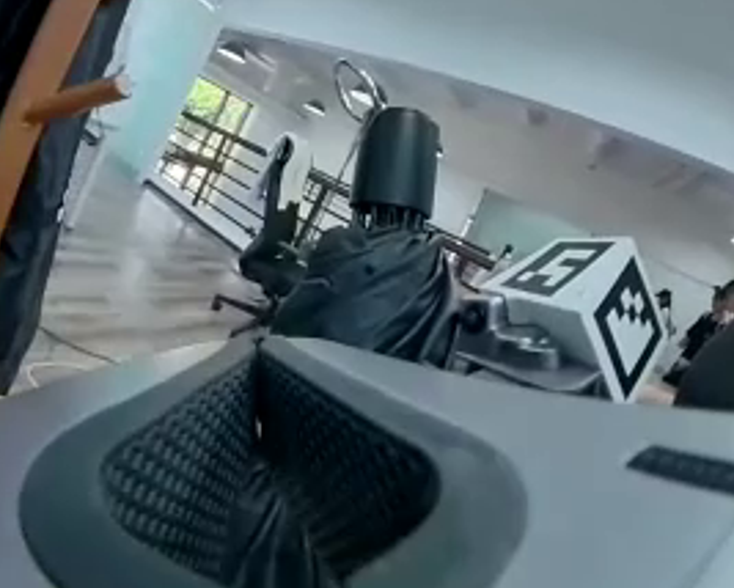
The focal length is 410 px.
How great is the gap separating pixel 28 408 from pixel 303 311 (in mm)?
121

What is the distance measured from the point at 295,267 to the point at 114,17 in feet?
6.820

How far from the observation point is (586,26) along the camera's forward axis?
8.694 ft

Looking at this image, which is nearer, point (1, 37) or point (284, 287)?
point (1, 37)

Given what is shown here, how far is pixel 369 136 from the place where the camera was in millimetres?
194

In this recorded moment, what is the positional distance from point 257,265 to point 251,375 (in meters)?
2.253

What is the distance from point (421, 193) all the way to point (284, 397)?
0.403ft

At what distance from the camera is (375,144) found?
0.631 feet

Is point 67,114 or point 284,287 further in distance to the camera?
point 284,287

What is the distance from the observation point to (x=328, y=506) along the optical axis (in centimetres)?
10.0

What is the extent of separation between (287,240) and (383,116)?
2.251m

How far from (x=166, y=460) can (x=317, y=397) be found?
0.034 metres

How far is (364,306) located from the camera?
0.174 meters

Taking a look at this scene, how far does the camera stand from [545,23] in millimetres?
2743

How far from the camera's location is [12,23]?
17.8 cm

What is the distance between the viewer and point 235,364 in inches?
3.94

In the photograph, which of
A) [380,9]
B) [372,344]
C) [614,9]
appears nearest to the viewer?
[372,344]

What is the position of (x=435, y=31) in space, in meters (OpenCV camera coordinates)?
(0.683, -2.084, 3.034)

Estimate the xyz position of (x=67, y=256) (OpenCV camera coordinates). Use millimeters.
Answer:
(-1683, -105, 2009)

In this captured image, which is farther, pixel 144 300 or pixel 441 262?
pixel 144 300

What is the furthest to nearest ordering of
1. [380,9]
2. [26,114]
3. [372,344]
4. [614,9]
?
1. [380,9]
2. [614,9]
3. [26,114]
4. [372,344]

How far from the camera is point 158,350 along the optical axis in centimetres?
184.7

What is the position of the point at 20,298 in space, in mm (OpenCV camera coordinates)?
(-316, 28, 315)
